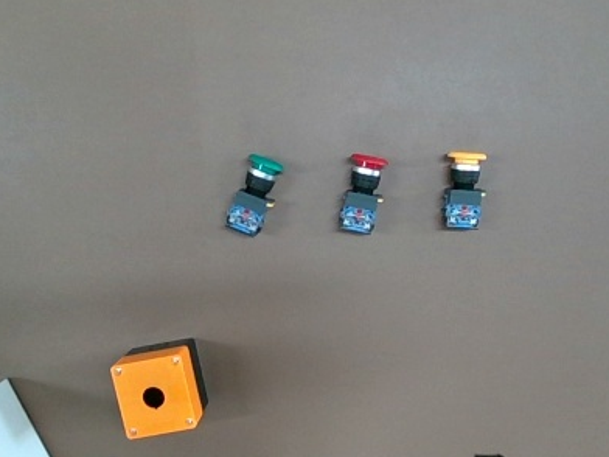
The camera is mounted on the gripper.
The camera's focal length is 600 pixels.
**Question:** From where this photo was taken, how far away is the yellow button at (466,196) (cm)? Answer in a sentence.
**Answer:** The camera is separated from the yellow button at (466,196) by 60.7 centimeters.

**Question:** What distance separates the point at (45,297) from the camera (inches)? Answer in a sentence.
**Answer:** The point at (45,297) has a depth from the camera of 26.1 inches.

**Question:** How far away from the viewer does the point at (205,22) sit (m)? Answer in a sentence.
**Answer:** The range from the camera to the point at (205,22) is 0.626 meters.

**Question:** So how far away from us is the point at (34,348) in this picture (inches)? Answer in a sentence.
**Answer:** The distance between the lens and the point at (34,348) is 26.3 inches.

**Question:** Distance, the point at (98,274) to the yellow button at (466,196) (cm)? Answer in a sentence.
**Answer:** The distance of the point at (98,274) from the yellow button at (466,196) is about 39.9 centimeters.

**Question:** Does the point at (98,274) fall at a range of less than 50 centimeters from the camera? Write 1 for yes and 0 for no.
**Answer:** 0

